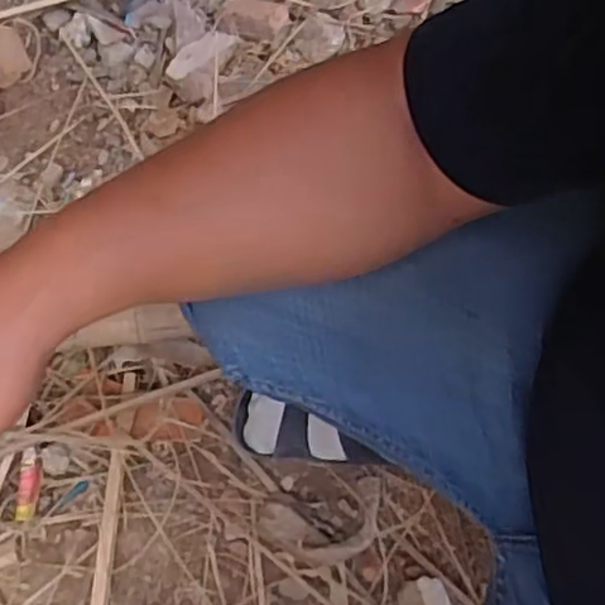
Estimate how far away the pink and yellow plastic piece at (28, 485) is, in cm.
80.4
